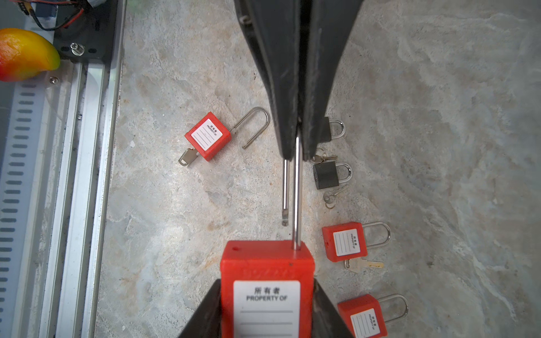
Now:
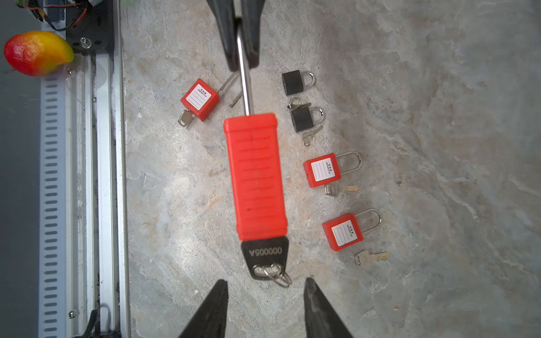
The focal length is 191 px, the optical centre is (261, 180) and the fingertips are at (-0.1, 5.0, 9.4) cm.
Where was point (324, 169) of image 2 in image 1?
[348, 242]
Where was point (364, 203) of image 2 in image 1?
[388, 284]
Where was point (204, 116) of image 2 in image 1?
[210, 156]
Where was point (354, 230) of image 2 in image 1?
[377, 323]
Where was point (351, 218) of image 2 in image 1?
[375, 307]
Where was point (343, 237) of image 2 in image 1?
[363, 330]
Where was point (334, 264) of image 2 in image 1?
out of view
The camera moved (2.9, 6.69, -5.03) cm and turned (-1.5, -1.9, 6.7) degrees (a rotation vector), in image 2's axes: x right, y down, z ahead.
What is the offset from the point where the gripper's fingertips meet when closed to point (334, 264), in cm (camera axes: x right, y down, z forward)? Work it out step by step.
Same point in image 1: out of view, so can't triangulate
Estimated depth: about 29.3 cm
Right of the camera: about 11.2 cm
Down from the camera: about 12.0 cm
From the fingertips = (right, down, depth) - fingertips = (11.2, 12.0, 29.3) - (-0.1, 5.0, 9.4) = (11.3, 7.0, 19.9) cm
Between the fingers? no
